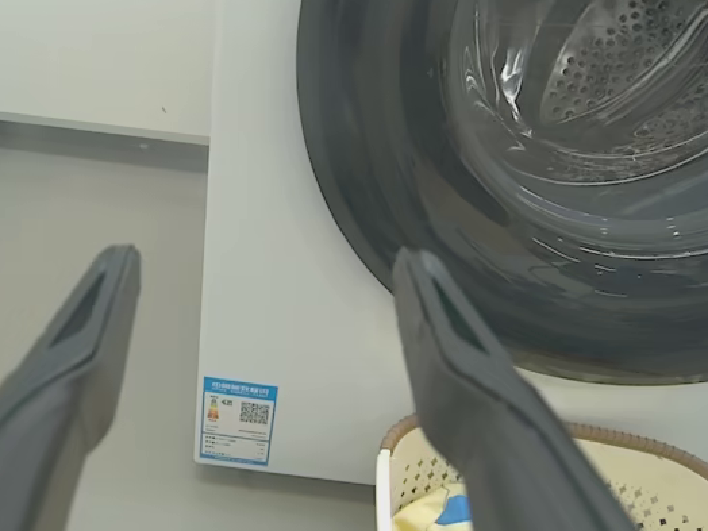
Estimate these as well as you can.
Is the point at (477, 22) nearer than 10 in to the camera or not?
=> no
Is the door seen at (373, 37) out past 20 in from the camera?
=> no
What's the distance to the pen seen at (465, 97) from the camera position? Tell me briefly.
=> I'd need a view that shows the pen, and this one doesn't.
